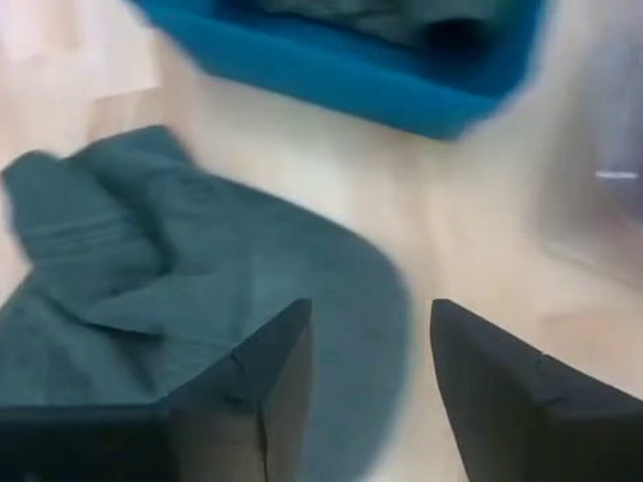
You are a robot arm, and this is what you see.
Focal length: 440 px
Q: Please tell me the depth of the spot at <448, 277> as seen from the camera. Answer in cm.
A: About 23.1 cm.
Q: Compared with the spot at <583, 261>, is the spot at <307, 400> closer to the camera?
A: Yes.
Q: What's the camera depth reading for the spot at <421, 225> (cm)?
A: About 23.6 cm.
Q: Could you estimate how far the spot at <394, 291> is from the camera (cm)?
A: About 20.4 cm.
Q: What's the distance from my viewpoint to the spot at <184, 117> (cm)?
A: About 25.5 cm.
